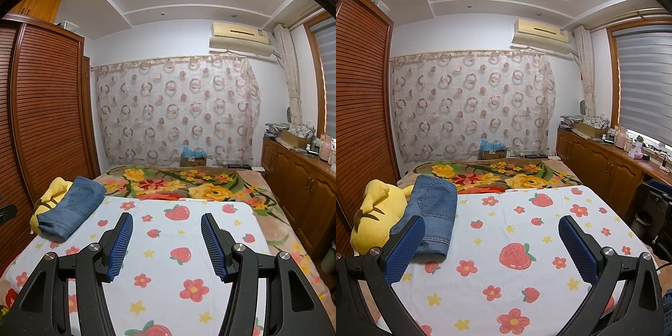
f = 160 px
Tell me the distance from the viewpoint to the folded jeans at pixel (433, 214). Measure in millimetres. 363
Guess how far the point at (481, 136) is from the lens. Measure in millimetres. 2070
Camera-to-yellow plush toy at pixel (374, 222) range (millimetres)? 402
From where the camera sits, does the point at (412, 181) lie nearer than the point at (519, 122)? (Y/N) Y
